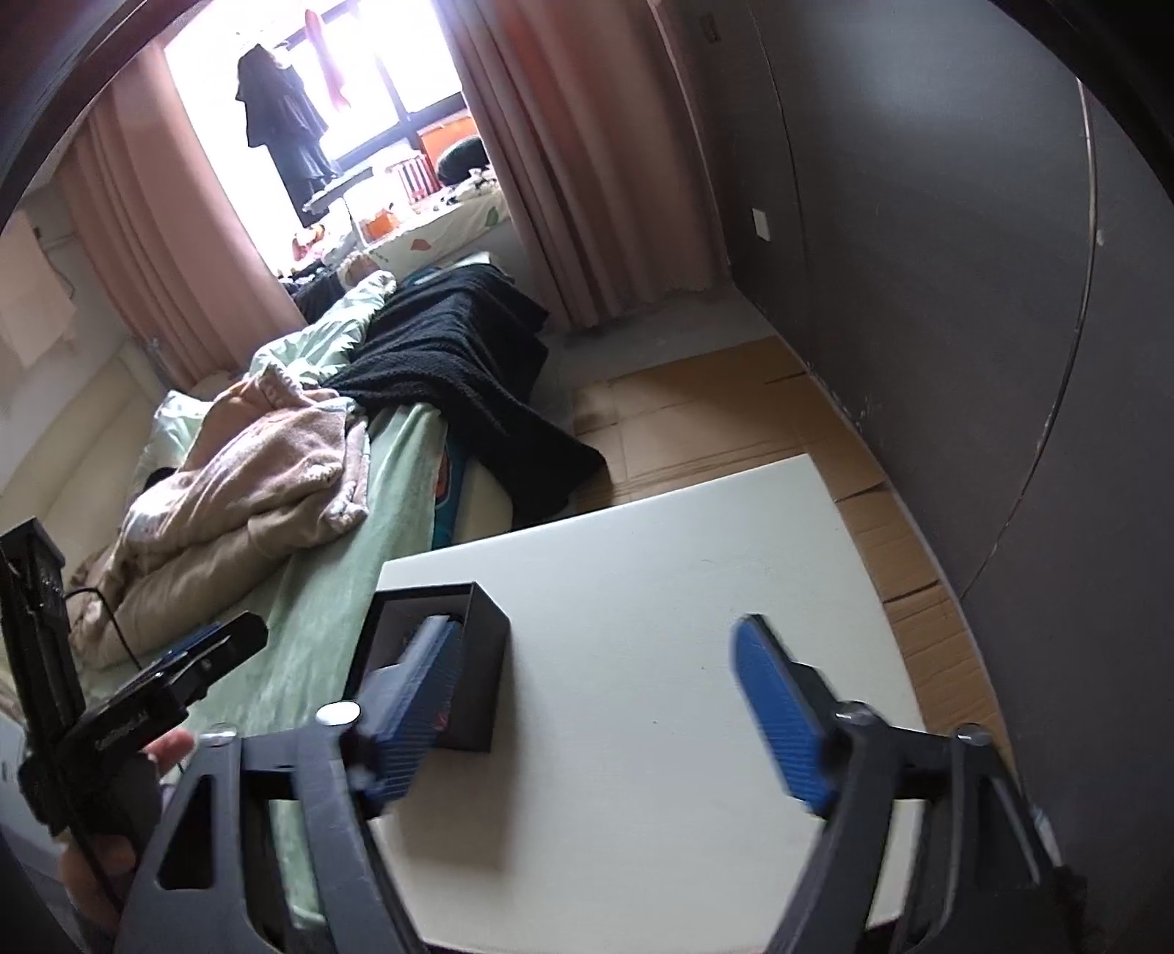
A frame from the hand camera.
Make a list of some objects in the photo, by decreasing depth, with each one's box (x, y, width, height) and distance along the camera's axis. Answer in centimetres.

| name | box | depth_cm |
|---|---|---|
| brown cardboard sheet | [574, 338, 436, 420] | 111.4 |
| black blanket | [324, 264, 281, 260] | 84.1 |
| black open box | [344, 583, 166, 169] | 34.7 |

